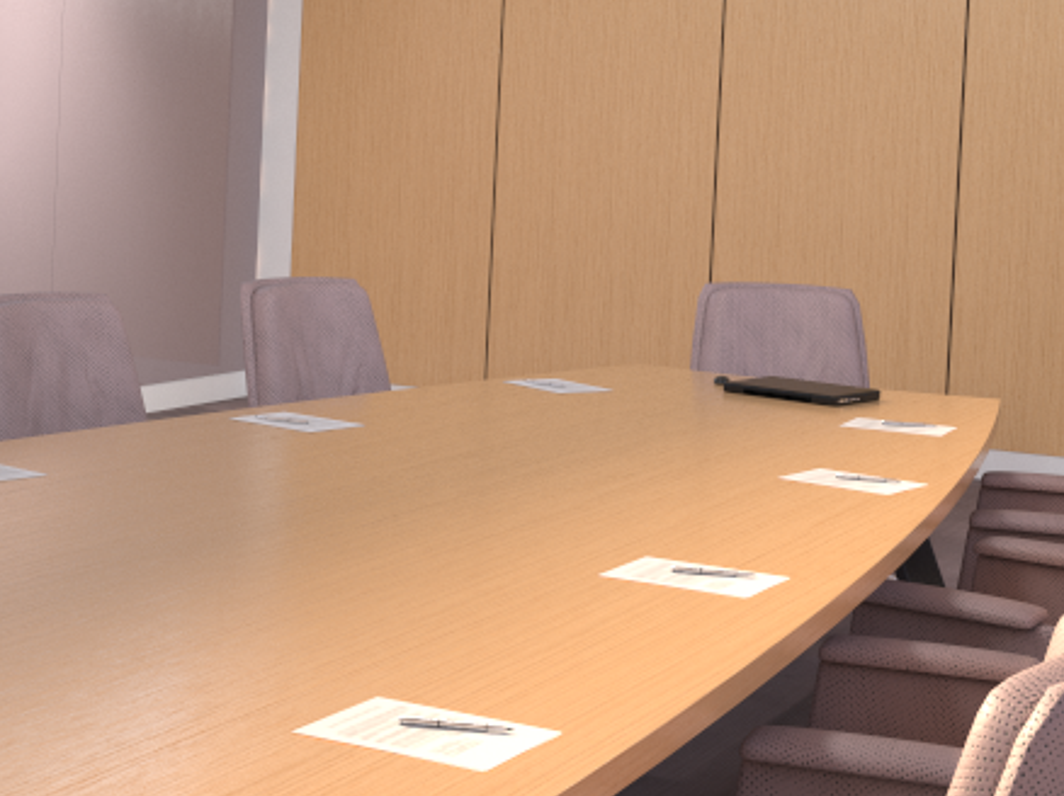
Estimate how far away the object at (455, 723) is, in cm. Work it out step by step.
Edge pixels: (399, 721), (511, 729)
Physical size ≈ 11.8 cm
Apparent size = √((511 - 399)² + (729 - 721)²) = 112 px
Focal length ≈ 2150 px
Distance from the camera = focal length · physical size / apparent size = 2150 · 11.8 / 112 = 226.5 cm
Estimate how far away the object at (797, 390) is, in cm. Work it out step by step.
Edge pixels: (715, 380), (879, 400)
Physical size ≈ 40.8 cm
Apparent size = √((879 - 715)² + (400 - 380)²) = 165 px
Distance from the camera = focal length · physical size / apparent size = 2150 · 40.8 / 165 = 531.6 cm
